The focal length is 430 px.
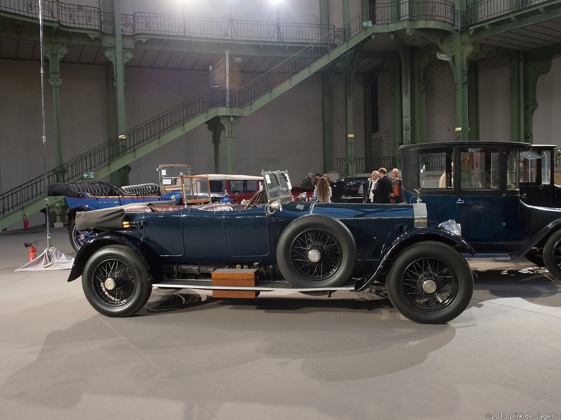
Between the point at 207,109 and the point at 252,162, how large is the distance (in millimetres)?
4239

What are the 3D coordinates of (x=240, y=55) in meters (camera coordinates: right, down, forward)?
(-1.66, -6.52, 18.31)

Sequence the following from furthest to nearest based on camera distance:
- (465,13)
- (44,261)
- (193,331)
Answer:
(465,13) → (44,261) → (193,331)

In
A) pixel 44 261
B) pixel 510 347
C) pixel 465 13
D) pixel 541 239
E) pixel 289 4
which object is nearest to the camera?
pixel 510 347

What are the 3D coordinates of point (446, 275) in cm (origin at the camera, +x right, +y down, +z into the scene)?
(169, 67, 437)

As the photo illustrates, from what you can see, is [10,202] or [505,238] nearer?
[505,238]

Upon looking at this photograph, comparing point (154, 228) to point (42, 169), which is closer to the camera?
point (154, 228)

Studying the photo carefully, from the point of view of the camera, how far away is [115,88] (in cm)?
1958

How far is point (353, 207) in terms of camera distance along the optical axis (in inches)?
192

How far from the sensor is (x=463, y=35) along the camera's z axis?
17.5 meters

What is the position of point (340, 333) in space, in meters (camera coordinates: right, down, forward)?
(0.57, 1.18, 4.10)

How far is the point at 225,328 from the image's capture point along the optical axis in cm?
441

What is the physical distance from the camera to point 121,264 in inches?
197

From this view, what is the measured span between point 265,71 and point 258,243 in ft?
60.0

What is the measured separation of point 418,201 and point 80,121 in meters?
18.5

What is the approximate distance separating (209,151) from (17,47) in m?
8.74

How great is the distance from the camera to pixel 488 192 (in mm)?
5799

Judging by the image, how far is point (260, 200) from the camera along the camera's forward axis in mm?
5576

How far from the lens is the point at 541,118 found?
19765 mm

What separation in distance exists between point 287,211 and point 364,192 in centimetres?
714

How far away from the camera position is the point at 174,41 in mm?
17507

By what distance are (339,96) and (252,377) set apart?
2138 centimetres

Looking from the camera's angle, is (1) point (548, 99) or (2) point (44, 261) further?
(1) point (548, 99)
